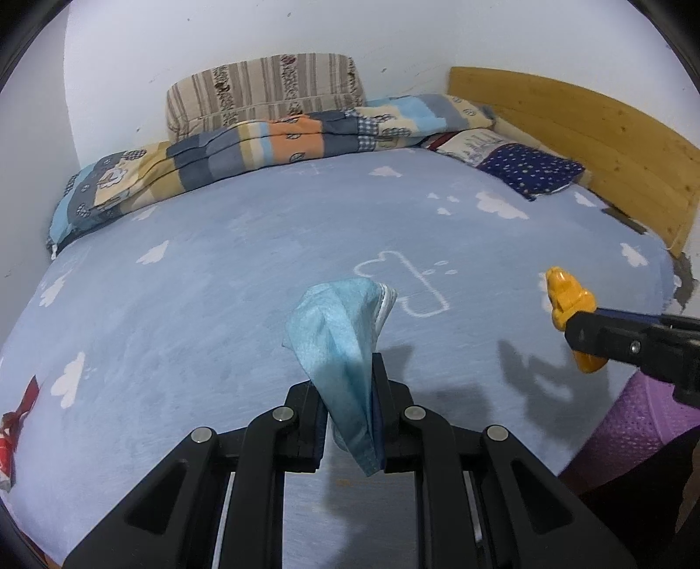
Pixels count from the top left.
Query: What depth does the camera see pixel <416, 363> at? In inches, please.
Result: 9.5 inches.
Query: Tell me how far it is between pixel <180, 427> and the blue face mask at <346, 350>. In inches, please.
Result: 8.1 inches.
Query: Could you figure out which of the blue face mask at <346, 350> and the bed at <219, 263> is farther away?
Result: The bed.
Query: From the camera's point of view, how much farther is pixel <306, 499> than pixel <204, 462>? In inches, please.
Result: 3.9 inches.
Query: Find the real distance, not the image one, between the bed at <219, 263> and pixel <204, 462>. In inches, please.
Result: 14.4 inches.
Query: depth of pixel <190, 489>
In inches, please.
Result: 1.7 inches.
Query: camera distance: pixel <180, 427> less than pixel <435, 91>?
Result: Yep.
